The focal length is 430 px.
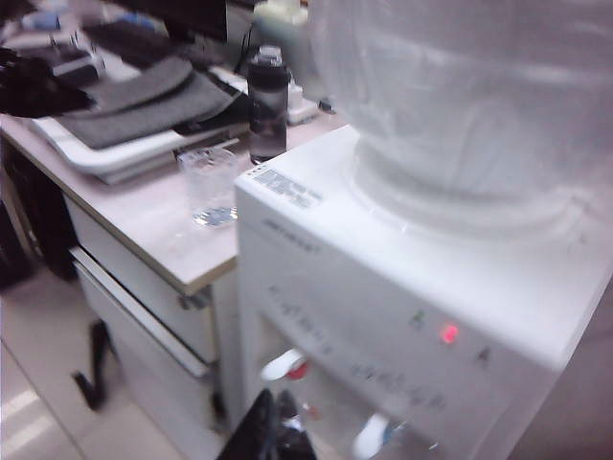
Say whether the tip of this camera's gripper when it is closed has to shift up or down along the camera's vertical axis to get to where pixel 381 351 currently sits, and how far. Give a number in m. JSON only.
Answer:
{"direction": "down", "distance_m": 0.062}

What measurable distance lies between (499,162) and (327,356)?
231 millimetres

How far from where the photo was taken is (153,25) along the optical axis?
1.193 m

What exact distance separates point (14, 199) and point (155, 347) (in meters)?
1.074

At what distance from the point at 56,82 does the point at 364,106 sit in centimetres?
33.3

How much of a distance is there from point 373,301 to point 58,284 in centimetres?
160.3

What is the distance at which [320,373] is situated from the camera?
461 millimetres

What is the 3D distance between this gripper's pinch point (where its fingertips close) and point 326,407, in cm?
48.6

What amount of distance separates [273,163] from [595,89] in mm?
265

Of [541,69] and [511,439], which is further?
[511,439]

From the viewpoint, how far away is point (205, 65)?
3.276ft

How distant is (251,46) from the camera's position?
1.137 m

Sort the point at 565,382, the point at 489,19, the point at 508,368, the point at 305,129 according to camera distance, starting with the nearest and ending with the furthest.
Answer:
the point at 489,19 → the point at 508,368 → the point at 565,382 → the point at 305,129

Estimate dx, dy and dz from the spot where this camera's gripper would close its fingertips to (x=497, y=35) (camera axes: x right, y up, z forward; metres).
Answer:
(0.108, 0.140, 0.137)

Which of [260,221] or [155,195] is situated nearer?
[260,221]

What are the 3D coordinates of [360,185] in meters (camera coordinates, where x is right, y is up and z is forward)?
(0.044, 0.039, 0.390)

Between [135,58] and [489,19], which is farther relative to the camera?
[135,58]

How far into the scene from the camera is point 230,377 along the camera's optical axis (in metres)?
0.744

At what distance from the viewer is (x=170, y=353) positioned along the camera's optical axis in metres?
0.735

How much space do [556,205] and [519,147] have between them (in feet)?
0.354

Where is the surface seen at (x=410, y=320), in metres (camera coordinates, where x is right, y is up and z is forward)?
(0.071, -0.067, 0.316)

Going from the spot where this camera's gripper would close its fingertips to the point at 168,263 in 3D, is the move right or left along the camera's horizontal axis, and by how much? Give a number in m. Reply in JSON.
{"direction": "left", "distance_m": 0.192}

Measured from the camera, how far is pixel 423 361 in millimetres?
325

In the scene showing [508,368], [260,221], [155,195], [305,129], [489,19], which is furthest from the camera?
[305,129]

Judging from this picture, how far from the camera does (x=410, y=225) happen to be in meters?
0.350

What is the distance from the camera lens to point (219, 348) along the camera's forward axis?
0.692 metres

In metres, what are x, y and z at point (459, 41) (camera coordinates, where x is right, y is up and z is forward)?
(0.081, 0.103, 0.242)
